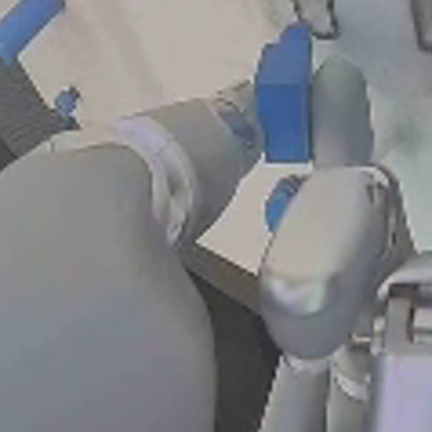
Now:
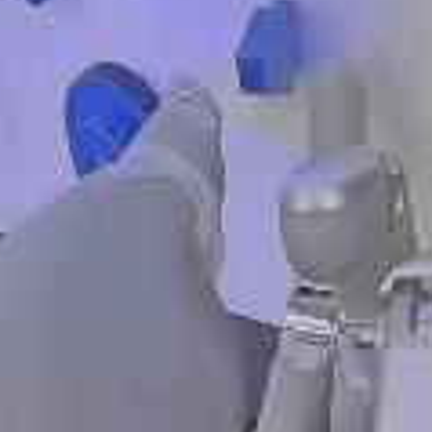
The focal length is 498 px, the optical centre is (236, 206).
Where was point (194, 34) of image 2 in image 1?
[413, 192]
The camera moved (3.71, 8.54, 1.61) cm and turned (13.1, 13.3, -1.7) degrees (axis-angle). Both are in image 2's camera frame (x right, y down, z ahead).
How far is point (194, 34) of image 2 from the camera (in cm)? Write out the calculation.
In image 1: (413, 192)
Lens distortion: too large to triangulate
Estimated depth ≈ 16.6 cm
